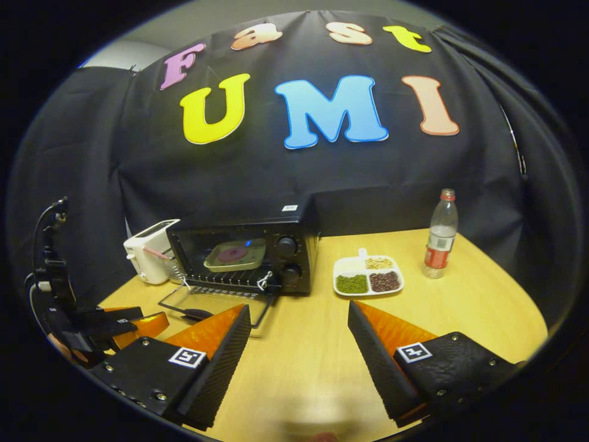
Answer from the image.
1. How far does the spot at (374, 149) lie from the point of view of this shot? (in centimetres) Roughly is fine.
Roughly 48 centimetres.
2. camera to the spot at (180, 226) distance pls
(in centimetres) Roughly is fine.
About 40 centimetres.
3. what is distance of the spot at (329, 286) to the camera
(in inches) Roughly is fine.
Estimated at 15 inches.
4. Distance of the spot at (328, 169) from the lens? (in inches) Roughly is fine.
Its depth is about 21 inches.
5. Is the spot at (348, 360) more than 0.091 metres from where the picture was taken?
yes
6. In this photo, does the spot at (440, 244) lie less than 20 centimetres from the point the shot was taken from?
no
